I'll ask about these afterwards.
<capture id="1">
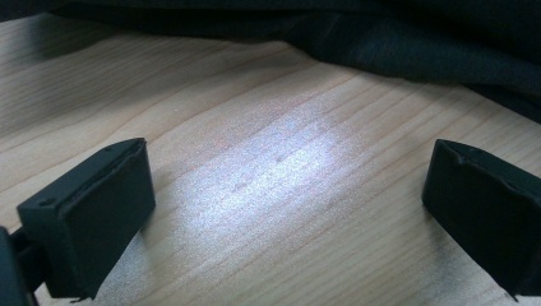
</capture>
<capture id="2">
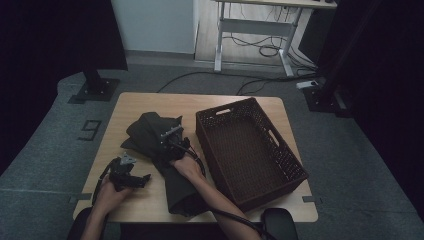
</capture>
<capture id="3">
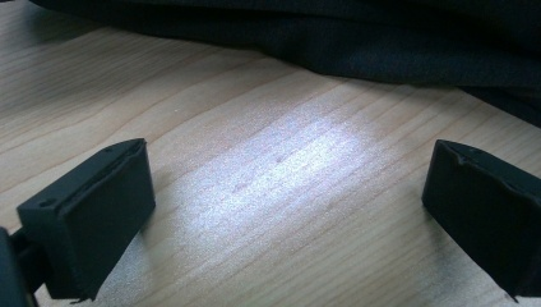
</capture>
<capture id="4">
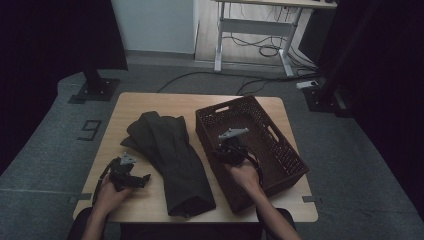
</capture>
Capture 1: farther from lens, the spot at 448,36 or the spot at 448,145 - the spot at 448,36
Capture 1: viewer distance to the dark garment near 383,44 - 11.4 cm
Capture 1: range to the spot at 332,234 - 9.5 cm
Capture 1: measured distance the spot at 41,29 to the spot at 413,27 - 16.5 cm
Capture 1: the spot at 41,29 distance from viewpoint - 12.6 cm
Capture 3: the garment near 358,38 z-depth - 11.4 cm
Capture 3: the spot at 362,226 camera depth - 9.6 cm
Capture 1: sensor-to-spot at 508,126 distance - 11.2 cm
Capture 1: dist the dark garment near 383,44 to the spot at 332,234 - 8.0 cm
